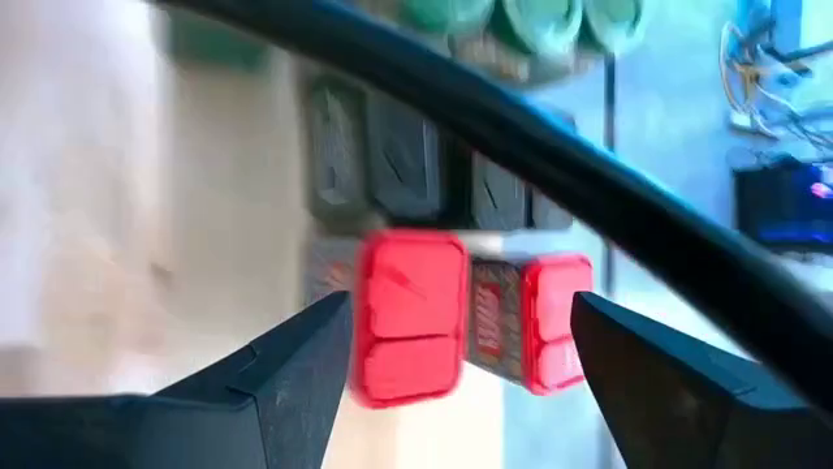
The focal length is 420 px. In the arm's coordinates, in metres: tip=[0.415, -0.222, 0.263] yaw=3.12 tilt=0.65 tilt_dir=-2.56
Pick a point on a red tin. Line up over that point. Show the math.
Red tin: pixel (410, 331)
Going straight down, the gripper lands at: (380, 286)
Error right in the picture: about 0.012 m
Error up in the picture: about -0.018 m
Picture right, in the arm's axes = (cos(yaw), sin(yaw)) = (cos(3.12), sin(3.12)) = (-1.000, 0.022)
Picture up, in the arm's axes = (-sin(yaw), cos(yaw)) = (-0.022, -1.000)
Move = error right * picture right + error up * picture up = 0.012 * (-1.000, 0.022) + (-0.018) * (-0.022, -1.000) = (-0.012, 0.018) m
Goal = tip + move = (0.415, -0.222) + (-0.012, 0.018) = (0.403, -0.204) m
Length of the move = sqrt((-0.012)^2 + 0.018^2) = 0.022 m
Lined up to begin with (within 0.02 m)? 0.022 >= 0.02, so no
